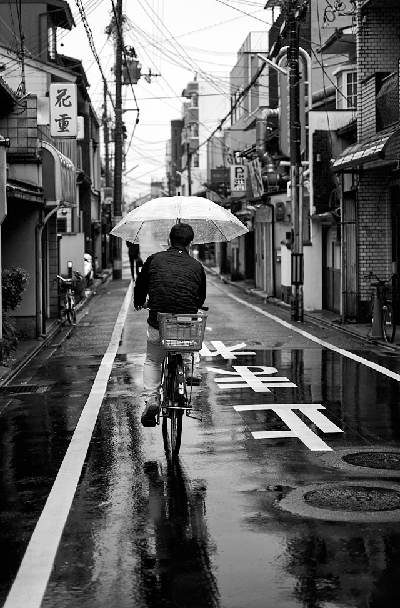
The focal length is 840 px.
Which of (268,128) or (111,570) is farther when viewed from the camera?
(268,128)

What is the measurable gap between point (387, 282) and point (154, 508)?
49.6ft

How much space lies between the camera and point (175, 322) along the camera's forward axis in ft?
24.5

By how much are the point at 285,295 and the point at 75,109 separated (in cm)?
954

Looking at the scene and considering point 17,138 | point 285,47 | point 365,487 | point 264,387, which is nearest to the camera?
point 365,487

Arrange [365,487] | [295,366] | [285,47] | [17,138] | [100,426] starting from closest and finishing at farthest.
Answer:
1. [365,487]
2. [100,426]
3. [295,366]
4. [17,138]
5. [285,47]

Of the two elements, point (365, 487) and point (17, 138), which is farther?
point (17, 138)

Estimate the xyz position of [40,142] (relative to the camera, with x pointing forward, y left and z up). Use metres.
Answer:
(18.45, 3.51, 3.56)

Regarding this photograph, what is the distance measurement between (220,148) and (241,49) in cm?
1428

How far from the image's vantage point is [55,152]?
1859 centimetres

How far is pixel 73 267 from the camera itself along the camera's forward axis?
33.1 metres

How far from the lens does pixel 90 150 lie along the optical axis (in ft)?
159

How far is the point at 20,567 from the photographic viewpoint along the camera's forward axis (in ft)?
16.4

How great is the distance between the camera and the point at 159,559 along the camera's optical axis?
509cm

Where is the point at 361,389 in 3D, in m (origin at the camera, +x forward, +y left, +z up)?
(11.77, -2.27, -1.20)

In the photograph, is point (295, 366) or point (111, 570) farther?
point (295, 366)

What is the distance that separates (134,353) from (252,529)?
1033 cm

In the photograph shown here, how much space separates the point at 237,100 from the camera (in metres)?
38.7

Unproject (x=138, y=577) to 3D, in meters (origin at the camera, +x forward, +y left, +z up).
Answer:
(4.81, 0.35, -1.57)

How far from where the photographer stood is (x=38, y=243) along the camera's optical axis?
60.5 ft

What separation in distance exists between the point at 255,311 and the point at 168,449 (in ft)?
58.4

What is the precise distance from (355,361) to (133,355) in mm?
4091

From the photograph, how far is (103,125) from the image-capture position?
212 feet
